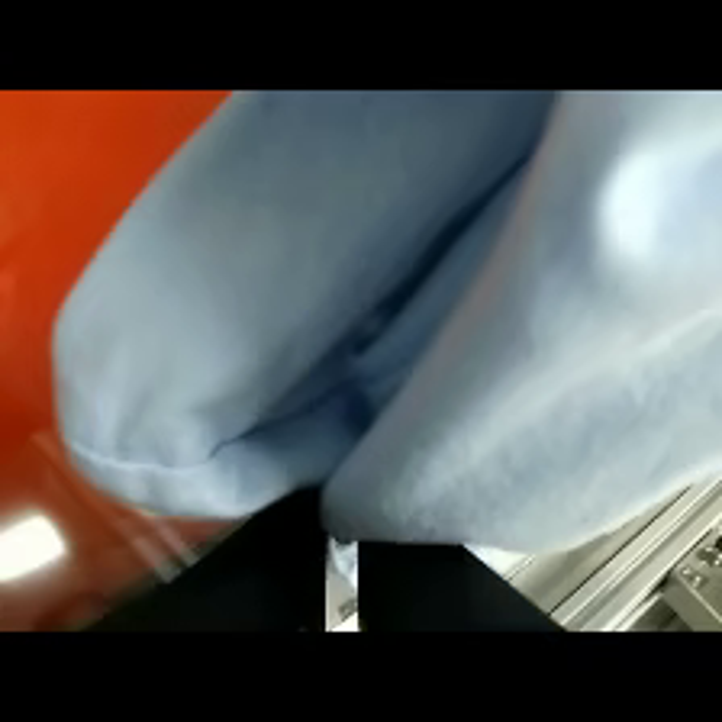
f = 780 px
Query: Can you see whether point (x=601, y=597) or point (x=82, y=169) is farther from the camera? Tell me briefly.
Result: The farther one is point (x=601, y=597).
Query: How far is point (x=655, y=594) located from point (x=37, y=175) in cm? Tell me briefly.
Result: Close to 33.3 cm.
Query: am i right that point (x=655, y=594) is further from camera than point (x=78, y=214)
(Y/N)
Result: Y
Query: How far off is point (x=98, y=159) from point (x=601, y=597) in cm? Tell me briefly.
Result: It comes to 28.2 cm.
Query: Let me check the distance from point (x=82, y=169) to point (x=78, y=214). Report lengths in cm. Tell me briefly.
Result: About 0.7 cm.
